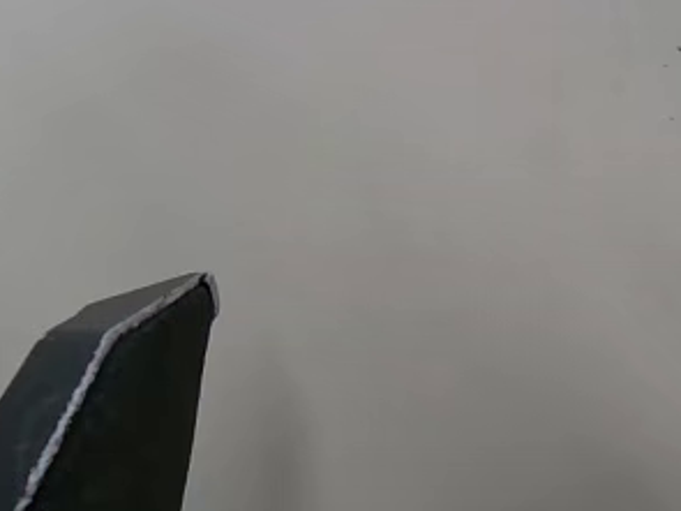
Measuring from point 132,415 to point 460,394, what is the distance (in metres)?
0.067

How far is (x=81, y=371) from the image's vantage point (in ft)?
0.241

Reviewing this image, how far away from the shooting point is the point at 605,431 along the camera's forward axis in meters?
0.123

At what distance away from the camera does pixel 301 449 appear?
137mm

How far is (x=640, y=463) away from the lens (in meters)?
0.118

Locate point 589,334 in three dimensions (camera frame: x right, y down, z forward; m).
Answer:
(0.038, 0.012, 0.135)

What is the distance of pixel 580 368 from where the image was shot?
0.131 m

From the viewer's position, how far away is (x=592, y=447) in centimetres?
12.2

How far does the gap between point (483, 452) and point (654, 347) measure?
0.029 m

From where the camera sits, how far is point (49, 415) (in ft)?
0.227

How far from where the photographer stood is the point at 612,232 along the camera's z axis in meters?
0.146

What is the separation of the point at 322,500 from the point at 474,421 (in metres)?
0.024

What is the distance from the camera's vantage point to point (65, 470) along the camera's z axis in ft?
0.219

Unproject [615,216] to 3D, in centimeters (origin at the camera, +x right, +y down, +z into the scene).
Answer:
(4.6, -0.7, 14.8)

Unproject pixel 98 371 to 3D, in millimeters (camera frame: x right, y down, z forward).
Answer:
(-19, 9, 74)
